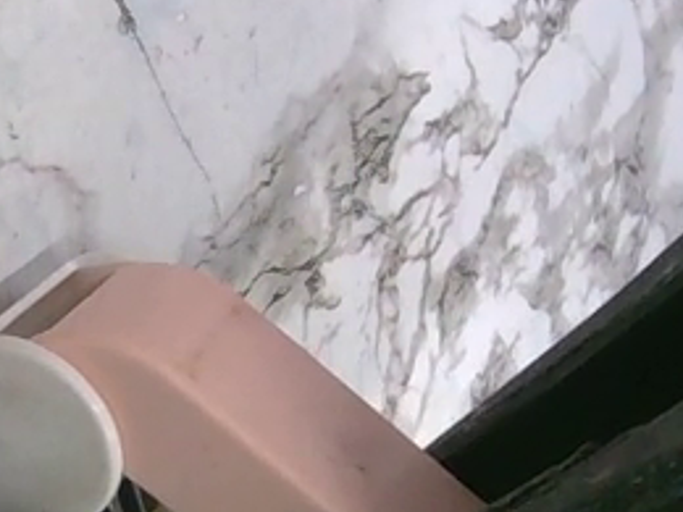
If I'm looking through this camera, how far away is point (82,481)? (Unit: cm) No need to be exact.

13cm.

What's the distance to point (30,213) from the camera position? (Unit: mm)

The camera is 154mm from point (30,213).

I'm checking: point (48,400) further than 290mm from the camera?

No

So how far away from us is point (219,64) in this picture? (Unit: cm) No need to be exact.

The camera is 20cm from point (219,64).

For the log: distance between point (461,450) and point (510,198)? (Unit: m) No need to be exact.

Roughly 0.19m.

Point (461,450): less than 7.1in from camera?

Yes

